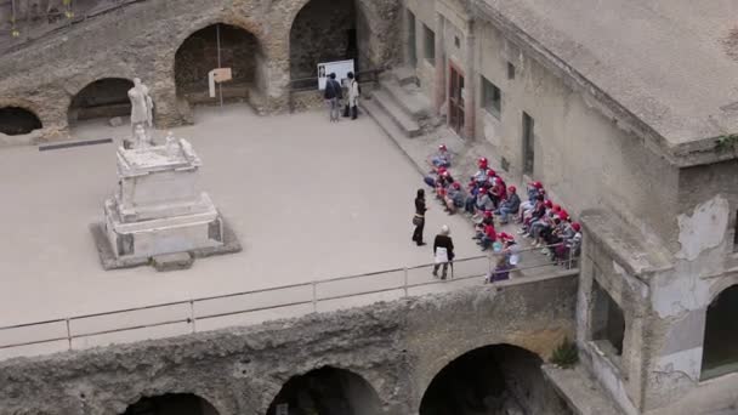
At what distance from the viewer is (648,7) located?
34062 millimetres

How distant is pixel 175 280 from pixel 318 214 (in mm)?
4586

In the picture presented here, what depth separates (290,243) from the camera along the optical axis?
118ft

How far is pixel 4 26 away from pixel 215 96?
6311 mm

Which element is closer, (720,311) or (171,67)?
(720,311)

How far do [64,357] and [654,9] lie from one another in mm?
14337

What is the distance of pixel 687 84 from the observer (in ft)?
102

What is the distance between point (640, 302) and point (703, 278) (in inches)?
52.6

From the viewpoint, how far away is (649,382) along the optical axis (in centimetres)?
3166

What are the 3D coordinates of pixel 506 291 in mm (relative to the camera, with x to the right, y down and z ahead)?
(2887, 1768, 33250)

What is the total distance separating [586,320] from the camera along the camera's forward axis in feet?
109

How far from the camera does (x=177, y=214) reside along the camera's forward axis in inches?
1396

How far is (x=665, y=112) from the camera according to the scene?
99.4 ft

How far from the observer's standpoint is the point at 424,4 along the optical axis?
4225 cm

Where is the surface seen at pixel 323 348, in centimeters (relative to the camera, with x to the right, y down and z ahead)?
(-94, 292, 3278)

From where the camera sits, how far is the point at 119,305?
33.3 meters

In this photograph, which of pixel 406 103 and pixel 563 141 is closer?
pixel 563 141

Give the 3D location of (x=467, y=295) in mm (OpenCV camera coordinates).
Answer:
(2061, 1834, 33062)

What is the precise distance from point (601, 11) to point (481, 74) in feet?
16.2

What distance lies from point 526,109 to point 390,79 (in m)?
8.17

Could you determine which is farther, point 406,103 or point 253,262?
point 406,103
